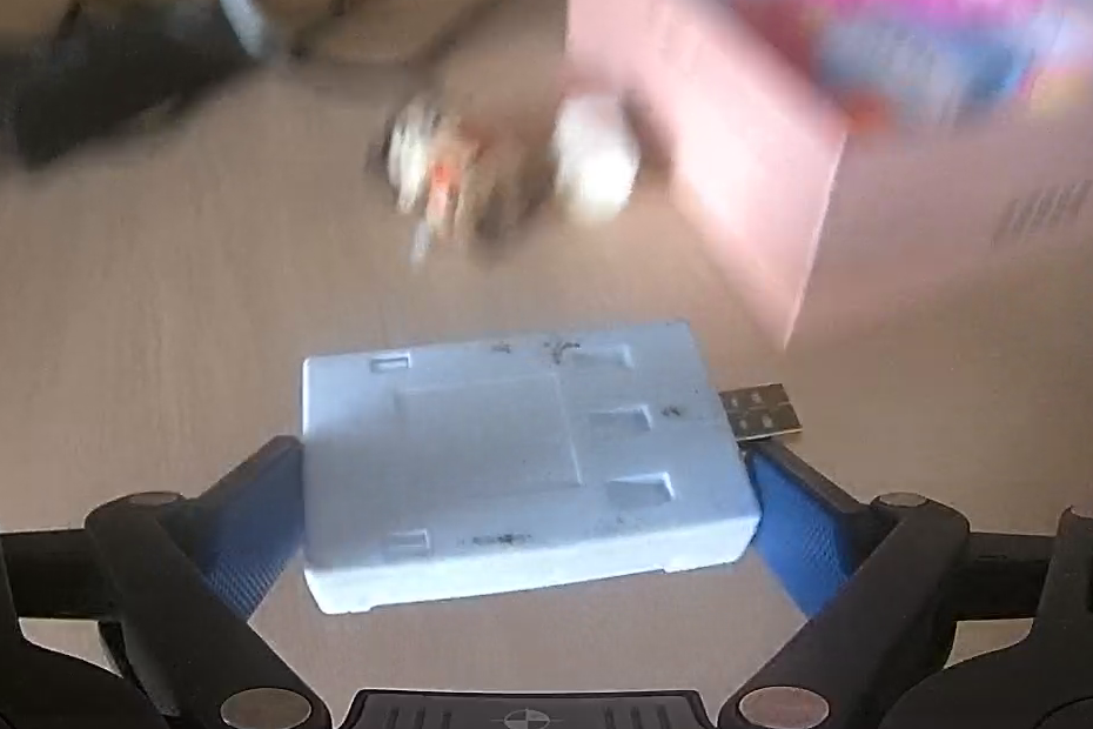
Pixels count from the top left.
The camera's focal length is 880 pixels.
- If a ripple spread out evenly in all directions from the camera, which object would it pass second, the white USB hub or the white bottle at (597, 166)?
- The white bottle.
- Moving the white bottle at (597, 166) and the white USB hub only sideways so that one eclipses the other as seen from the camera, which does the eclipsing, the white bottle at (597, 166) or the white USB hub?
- The white USB hub.
